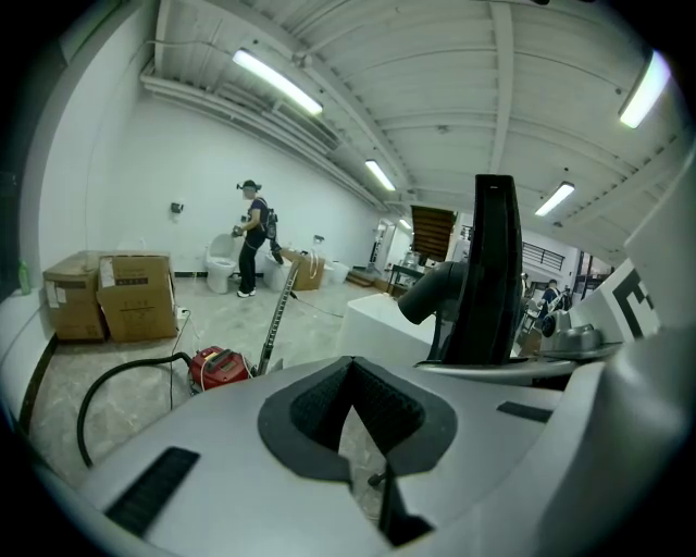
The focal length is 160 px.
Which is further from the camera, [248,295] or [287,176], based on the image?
[287,176]

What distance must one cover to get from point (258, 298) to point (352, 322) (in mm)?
1544

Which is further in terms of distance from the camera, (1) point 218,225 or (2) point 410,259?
(2) point 410,259

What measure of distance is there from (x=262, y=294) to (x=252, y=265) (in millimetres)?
447

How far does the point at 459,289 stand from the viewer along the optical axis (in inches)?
5.21

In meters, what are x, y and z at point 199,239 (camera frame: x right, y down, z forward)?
(-2.213, -0.528, 1.890)

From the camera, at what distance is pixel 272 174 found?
2.432m

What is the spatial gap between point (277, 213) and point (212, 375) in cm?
289.0

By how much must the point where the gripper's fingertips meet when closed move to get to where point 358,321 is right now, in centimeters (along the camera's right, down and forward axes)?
(5.4, 29.5, 111.3)

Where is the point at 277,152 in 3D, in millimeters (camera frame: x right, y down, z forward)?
(-1266, -2154, 2349)

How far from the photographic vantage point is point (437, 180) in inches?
112.33

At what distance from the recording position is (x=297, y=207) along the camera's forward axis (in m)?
3.053

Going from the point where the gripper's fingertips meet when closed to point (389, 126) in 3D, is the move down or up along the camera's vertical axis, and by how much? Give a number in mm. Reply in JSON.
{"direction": "up", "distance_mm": 2178}

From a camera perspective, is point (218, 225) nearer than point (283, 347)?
No

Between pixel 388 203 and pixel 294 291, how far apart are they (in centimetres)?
369.5

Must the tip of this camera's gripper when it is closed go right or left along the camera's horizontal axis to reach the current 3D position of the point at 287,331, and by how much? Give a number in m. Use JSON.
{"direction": "left", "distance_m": 0.660}

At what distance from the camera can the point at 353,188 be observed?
3.915 m

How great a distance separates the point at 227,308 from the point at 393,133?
10.655ft

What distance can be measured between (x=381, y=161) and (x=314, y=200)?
1588 millimetres

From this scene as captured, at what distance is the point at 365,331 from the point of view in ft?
3.891

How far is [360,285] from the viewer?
440.7 centimetres

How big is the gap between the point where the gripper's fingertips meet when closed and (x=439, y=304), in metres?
0.092

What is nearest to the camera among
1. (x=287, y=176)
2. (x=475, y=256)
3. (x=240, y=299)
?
(x=475, y=256)

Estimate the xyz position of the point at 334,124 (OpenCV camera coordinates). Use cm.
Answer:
(-24.7, -236.5, 202.7)

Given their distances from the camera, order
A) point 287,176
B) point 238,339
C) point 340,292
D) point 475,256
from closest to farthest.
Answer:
point 475,256, point 238,339, point 287,176, point 340,292

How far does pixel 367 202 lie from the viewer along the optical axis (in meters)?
4.726

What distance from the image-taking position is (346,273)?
408.1 cm
